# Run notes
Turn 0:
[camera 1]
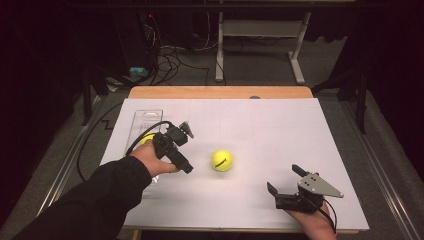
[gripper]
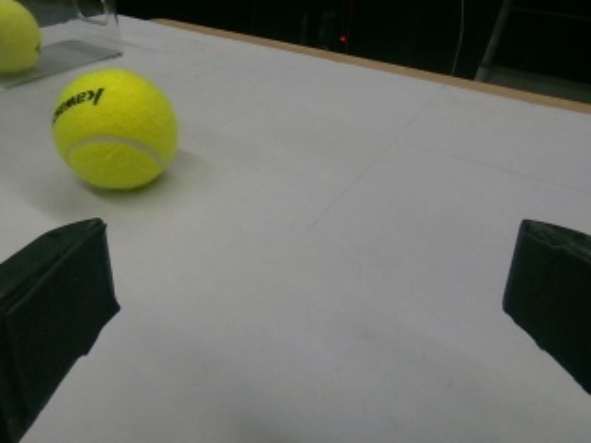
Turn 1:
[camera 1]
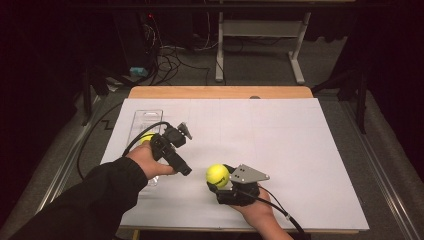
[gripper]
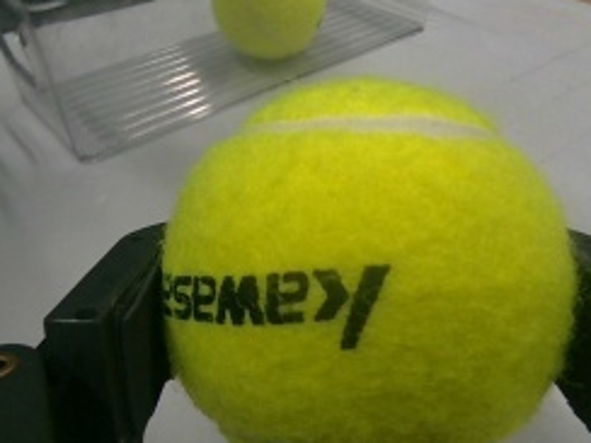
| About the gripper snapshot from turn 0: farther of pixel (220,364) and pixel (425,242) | pixel (425,242) |
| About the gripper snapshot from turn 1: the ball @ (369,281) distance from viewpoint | 5.3 cm |
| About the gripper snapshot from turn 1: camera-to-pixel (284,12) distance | 28.1 cm |
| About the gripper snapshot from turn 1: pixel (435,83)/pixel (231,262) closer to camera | pixel (231,262) |
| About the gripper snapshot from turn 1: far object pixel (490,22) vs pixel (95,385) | pixel (490,22) |
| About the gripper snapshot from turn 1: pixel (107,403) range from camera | 6.7 cm |
